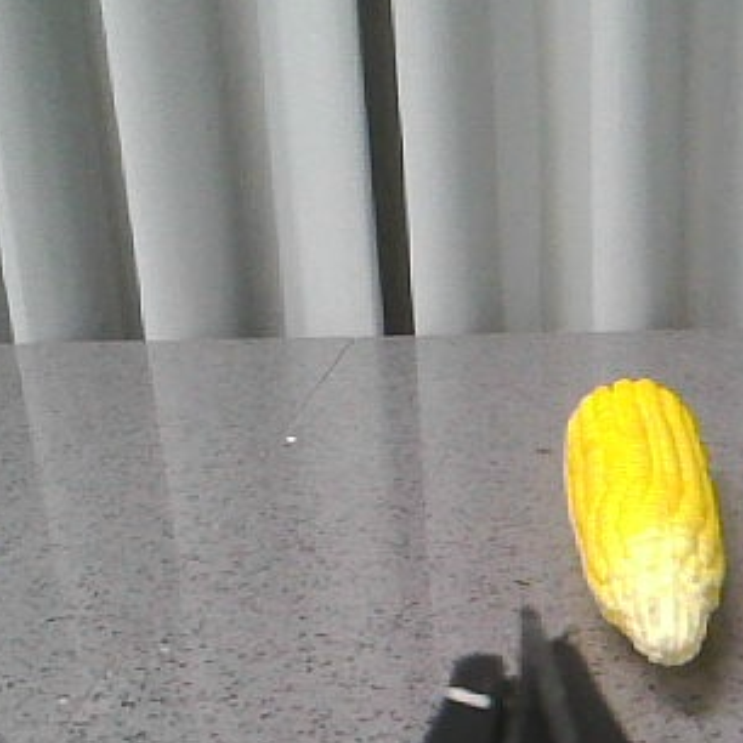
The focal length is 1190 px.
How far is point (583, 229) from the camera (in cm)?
73.8
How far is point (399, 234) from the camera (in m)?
0.75
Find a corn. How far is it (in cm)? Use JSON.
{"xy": [644, 511], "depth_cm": 35.7}
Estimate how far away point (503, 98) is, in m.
0.73
